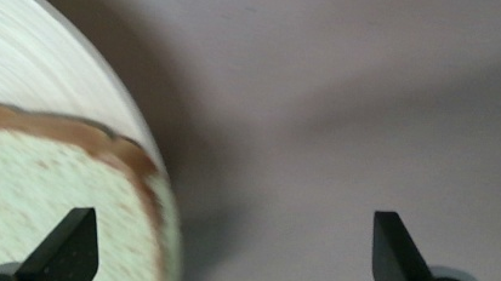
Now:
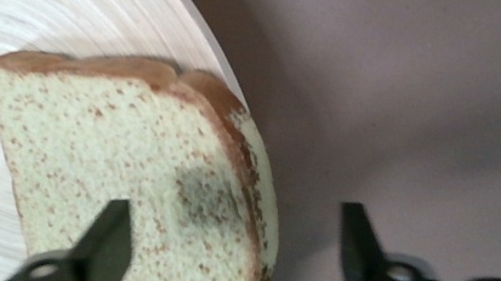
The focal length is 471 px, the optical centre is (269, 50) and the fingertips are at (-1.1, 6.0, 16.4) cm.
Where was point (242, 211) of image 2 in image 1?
[152, 248]
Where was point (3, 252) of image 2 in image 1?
out of view
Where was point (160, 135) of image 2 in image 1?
[93, 188]
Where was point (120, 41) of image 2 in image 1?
[62, 103]
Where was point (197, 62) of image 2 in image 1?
[125, 131]
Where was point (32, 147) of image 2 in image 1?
out of view
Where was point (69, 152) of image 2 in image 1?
[16, 190]
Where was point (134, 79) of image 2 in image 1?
[74, 145]
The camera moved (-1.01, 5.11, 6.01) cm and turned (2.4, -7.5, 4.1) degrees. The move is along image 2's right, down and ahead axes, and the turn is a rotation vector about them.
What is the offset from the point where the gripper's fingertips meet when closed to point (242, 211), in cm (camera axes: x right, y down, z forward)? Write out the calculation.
In image 1: (152, 248)
Lens distortion: small
Without the rotation = (152, 248) rotated by (-2.4, 7.5, -4.1) degrees = (229, 273)
Parallax in y = 273 − 211 = 62 px
Pixels from centre = 273 − 50 = 223 px
Depth = (focal length × move down − pixels from centre × move ahead) ÷ parallax = (471 × 5.11 − 223 × 6.01) ÷ 62 = (2406.81 − 1340.23) ÷ 62 = 1066.58 ÷ 62 = 17.2 cm
Right of the camera = (x − centre x) × depth ÷ focal length = (242 − 269) × 17.2 ÷ 471 = -1.0 cm
Down from the camera = (y − centre y) × depth ÷ focal length = (211 − 50) × 17.2 ÷ 471 = 5.9 cm
From the fingertips = (right, down, depth) − fingertips = (-1.0, 5.9, 17.2) − (-1.1, 6.0, 16.4) = (0.1, -0.1, 0.8) cm
Is that point where the fingertips would close? maybe
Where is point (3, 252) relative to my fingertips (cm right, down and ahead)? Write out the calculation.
In image 1: out of view, so can't triangulate
Depth ≈ 26.5 cm
Right of the camera ≈ -15.2 cm
Down from the camera ≈ 11.5 cm
From the fingertips = (right, down, depth) − fingertips = (-15.2, 11.5, 26.5) − (-1.1, 6.0, 16.4) = (-14.1, 5.5, 10.1) cm
Is that point where the fingertips would close? no
